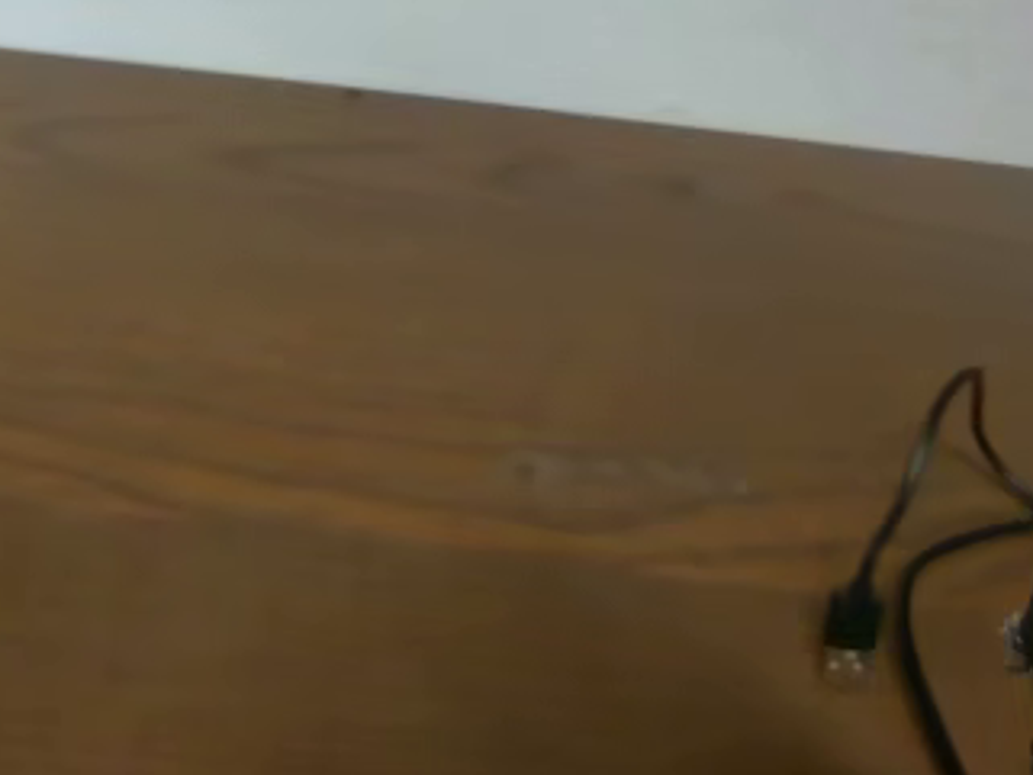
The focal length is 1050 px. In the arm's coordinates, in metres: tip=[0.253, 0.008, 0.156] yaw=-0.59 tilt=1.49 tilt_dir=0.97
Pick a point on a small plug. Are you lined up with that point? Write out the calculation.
Small plug: at (851, 631)
Going straight down, the gripper lands: below the image
Error right in the image ≈ 0.123 m
Error up in the image ≈ 0.154 m
Image right, in the arm's axes = (cos(yaw), sin(yaw)) = (cos(-0.59), sin(-0.59)) = (0.831, -0.556)
Image up, in the arm's axes = (-sin(yaw), cos(yaw)) = (0.556, 0.831)
Move = error right · image right + error up · image up = 0.123 · (0.831, -0.556) + 0.154 · (0.556, 0.831) = (0.188, 0.060) m
New position = tip + move = (0.253, 0.008) + (0.188, 0.060) = (0.441, 0.068) m
Length of the move = √(0.188² + 0.060²) = 0.197 m
Lined up (within 0.02 m)? 0.197 ≥ 0.02, so no
